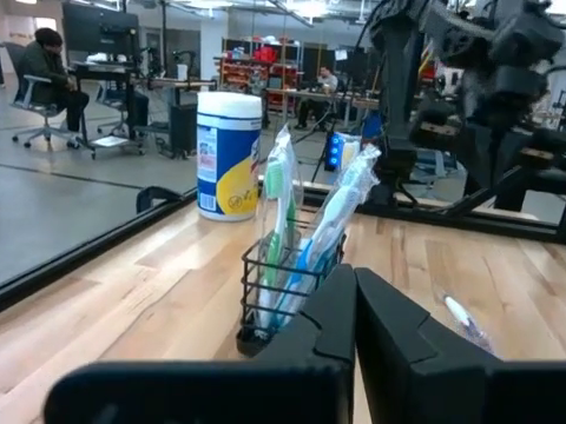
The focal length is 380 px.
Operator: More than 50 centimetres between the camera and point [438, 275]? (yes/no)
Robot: yes
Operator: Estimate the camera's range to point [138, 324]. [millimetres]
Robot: Roughly 482 millimetres.
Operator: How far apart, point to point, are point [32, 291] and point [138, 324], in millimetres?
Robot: Around 162 millimetres.
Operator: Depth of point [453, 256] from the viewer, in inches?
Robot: Estimated at 28.2 inches.
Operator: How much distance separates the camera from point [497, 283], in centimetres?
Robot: The depth is 62.0 centimetres.
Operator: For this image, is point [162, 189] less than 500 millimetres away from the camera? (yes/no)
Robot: no
